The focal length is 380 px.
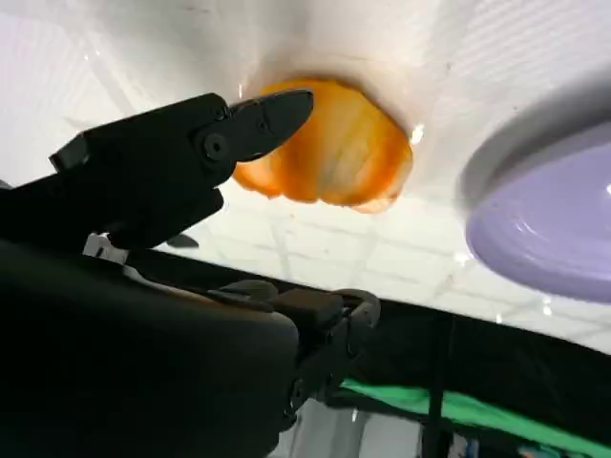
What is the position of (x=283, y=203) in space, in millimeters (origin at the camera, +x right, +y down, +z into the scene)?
(-18, -23, 293)

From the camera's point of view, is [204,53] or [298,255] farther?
[298,255]

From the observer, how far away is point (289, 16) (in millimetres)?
147

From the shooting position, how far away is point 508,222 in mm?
227

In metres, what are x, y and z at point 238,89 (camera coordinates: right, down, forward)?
(-0.035, -0.074, 0.192)

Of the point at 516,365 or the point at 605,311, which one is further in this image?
the point at 516,365

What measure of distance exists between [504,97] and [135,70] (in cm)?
18.1

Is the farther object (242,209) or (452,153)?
(242,209)

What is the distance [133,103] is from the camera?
0.22 metres

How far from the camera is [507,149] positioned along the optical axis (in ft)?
0.60

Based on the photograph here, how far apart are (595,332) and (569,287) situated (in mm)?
205

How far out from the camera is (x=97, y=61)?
0.20m

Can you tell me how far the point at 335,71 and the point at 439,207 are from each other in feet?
0.40

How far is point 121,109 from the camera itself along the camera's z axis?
0.762ft

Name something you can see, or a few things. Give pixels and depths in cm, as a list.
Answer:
- plate (558, 216): 21.6 cm

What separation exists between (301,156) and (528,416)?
0.77 meters

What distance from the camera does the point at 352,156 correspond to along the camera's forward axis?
0.17 meters

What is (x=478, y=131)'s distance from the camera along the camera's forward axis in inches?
6.94
